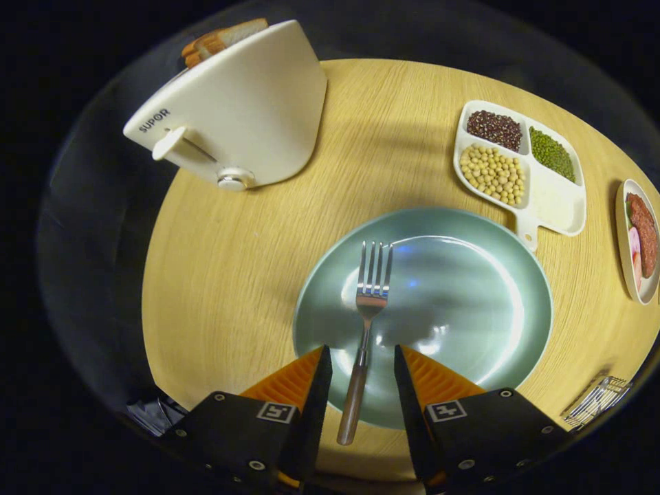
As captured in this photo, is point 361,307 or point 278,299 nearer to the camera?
point 361,307

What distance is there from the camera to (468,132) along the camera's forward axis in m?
0.175

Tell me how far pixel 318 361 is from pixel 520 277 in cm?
16.9

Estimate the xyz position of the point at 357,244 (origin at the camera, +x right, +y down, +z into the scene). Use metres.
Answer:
(0.020, -0.003, 0.169)

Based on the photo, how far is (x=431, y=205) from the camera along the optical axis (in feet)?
0.601

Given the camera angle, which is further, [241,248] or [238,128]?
[241,248]

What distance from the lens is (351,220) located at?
0.201 m

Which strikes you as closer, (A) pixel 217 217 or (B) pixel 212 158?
(B) pixel 212 158

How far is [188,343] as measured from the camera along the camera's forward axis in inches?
9.52

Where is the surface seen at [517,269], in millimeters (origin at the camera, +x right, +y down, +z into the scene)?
(147, 19, 133)

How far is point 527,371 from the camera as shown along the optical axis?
0.336ft

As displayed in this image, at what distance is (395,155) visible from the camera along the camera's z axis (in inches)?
7.99

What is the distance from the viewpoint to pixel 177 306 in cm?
25.5

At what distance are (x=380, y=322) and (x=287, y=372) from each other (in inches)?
3.60

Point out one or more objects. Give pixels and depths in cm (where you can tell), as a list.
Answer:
- divided white tray (546, 203): 13.6 cm
- white toaster (241, 117): 11.8 cm
- round wooden table (227, 276): 23.2 cm
- pale green plate (467, 323): 14.8 cm
- fork (367, 313): 17.1 cm
- wire cutlery holder (595, 402)

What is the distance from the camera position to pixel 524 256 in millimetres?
125

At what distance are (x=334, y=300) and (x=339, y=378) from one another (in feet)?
0.267

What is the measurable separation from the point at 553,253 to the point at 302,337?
251mm
